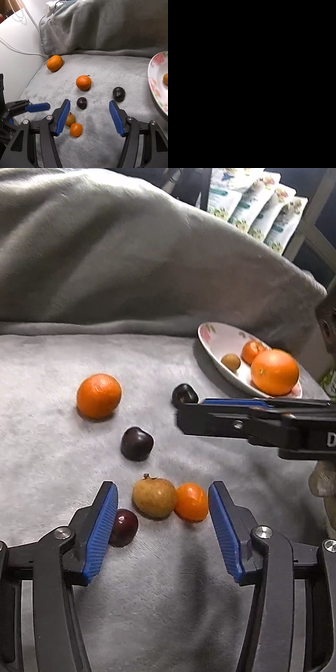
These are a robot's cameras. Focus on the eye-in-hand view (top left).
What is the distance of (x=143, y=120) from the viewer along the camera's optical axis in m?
0.108

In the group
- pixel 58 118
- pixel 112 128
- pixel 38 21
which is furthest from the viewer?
pixel 38 21

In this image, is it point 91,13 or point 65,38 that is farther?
point 65,38

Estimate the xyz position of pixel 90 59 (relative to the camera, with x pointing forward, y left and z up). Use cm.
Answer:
(27.7, -2.1, 8.4)

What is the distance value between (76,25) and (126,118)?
26.8 cm

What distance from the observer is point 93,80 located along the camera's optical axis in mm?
214

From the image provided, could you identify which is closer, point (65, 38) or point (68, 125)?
point (68, 125)

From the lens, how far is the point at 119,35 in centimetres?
18.3

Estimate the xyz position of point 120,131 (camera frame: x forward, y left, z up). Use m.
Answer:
(0.065, -0.033, -0.045)

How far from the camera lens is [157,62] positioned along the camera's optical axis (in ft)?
0.430

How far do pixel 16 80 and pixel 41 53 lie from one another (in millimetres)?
211

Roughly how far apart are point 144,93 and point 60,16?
0.324 metres

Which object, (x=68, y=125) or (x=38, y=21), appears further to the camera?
(x=38, y=21)

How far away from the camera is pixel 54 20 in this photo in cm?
23.1

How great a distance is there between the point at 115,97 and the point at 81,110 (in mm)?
78

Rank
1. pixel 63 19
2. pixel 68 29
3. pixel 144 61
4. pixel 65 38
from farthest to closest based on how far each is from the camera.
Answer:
pixel 65 38 → pixel 68 29 → pixel 63 19 → pixel 144 61

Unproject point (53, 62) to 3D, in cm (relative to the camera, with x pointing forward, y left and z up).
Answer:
(30.2, 11.7, 8.0)

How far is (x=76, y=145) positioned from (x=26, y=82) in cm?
41.6

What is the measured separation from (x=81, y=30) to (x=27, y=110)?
0.265 m

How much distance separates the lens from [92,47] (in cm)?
29.0

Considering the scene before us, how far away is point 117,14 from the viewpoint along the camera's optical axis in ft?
0.439

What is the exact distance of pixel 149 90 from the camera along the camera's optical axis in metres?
0.134

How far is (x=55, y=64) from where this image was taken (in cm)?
30.6
